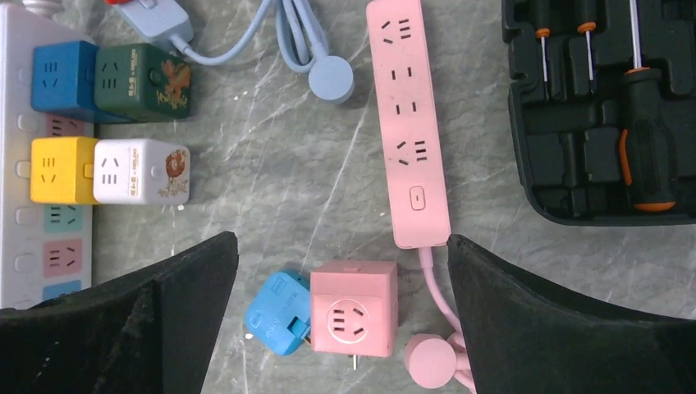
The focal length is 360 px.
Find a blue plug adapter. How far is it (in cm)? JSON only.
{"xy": [66, 59], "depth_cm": 30.7}
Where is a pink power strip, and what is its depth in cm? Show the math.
Location: (402, 133)
Endpoints: (380, 126), (436, 119)
Apparent span = √((436 − 380)² + (126 − 119)²) = 56 px
Physical span ≈ 4.3 cm
Depth = focal length × physical span ÷ apparent span = 360 × 4.3 ÷ 56 = 27.6 cm
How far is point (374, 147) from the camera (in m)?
0.313
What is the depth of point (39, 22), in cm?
32.6
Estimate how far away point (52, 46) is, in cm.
31.3
